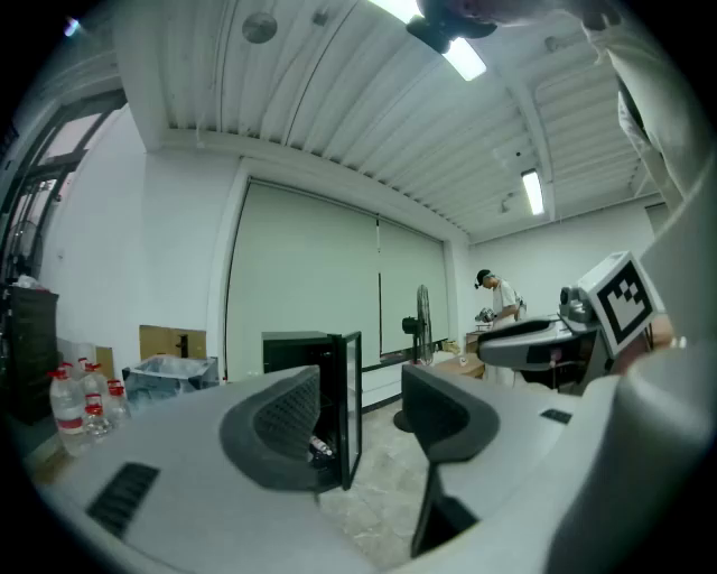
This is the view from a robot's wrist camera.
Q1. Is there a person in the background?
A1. Yes, a person in a dark cap is standing in the background.

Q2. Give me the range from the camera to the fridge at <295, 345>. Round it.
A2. approximately 0.8m

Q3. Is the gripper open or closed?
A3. The gripper is open.

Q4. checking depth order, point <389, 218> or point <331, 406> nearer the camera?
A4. point <331, 406>

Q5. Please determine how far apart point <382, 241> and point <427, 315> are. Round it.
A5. approximately 1.3m

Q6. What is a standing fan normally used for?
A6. Moving air to cool people

